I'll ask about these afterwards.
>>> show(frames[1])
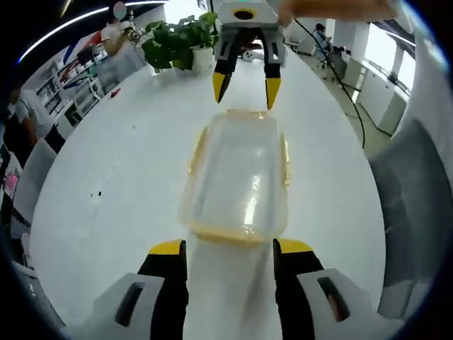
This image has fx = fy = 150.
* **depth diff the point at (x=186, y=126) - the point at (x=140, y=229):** 13 cm
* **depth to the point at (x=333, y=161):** 25 cm
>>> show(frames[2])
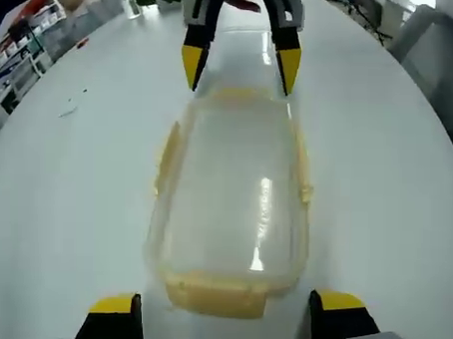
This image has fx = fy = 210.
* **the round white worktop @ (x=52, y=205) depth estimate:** 19 cm
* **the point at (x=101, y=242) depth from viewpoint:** 15 cm
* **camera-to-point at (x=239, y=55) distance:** 29 cm
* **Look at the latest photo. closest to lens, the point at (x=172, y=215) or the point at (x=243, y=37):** the point at (x=172, y=215)
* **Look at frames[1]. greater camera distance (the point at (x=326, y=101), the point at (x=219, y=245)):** the point at (x=326, y=101)
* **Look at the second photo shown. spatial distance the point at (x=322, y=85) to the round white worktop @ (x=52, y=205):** 36 cm
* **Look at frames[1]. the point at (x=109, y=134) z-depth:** 36 cm
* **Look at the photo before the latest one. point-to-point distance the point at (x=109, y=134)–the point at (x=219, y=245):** 45 cm
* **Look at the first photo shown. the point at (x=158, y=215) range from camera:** 22 cm
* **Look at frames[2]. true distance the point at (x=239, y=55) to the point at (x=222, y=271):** 29 cm
